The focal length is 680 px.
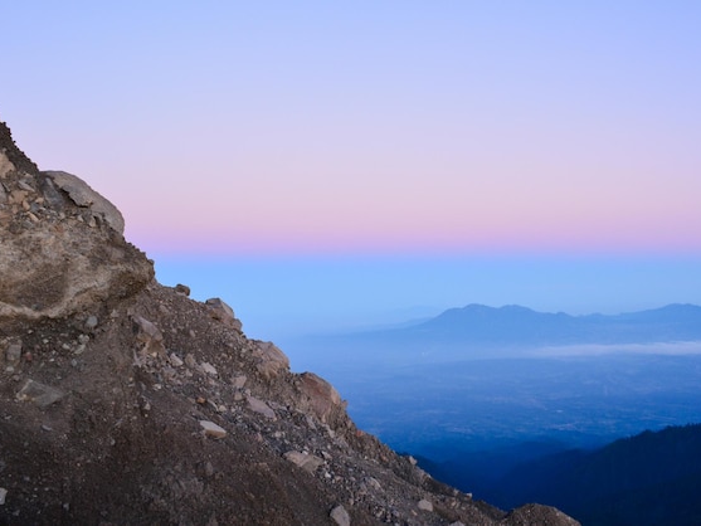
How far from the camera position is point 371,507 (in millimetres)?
11667

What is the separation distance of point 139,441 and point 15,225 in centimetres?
329

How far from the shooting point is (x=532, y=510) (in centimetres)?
1590

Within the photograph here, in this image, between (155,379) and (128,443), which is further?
(155,379)

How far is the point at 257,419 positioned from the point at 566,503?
57.7m

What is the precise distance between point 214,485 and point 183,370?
3.94m

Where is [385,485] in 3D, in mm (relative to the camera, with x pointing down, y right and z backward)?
(4352, 689, -13350)

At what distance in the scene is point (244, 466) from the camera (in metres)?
10.1

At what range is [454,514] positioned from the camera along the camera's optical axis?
539 inches

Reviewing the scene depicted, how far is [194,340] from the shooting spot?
1496cm

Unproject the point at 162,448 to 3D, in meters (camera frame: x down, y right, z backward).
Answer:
(2.56, -2.59, -9.38)

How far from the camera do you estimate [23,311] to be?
347 inches

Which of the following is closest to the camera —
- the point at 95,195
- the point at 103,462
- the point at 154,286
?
the point at 103,462

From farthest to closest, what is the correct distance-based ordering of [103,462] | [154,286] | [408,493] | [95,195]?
[154,286]
[408,493]
[95,195]
[103,462]

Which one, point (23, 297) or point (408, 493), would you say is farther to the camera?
point (408, 493)

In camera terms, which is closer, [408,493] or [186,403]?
[186,403]

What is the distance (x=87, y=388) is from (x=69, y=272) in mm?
1586

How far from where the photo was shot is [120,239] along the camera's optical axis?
9956 mm

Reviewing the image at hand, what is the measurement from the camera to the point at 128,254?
997cm

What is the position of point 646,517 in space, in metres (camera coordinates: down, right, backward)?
(18.95, 21.99, -50.84)

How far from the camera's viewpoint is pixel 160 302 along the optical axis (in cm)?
1550

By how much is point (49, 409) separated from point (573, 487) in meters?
67.0

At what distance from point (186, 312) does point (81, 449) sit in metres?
7.33
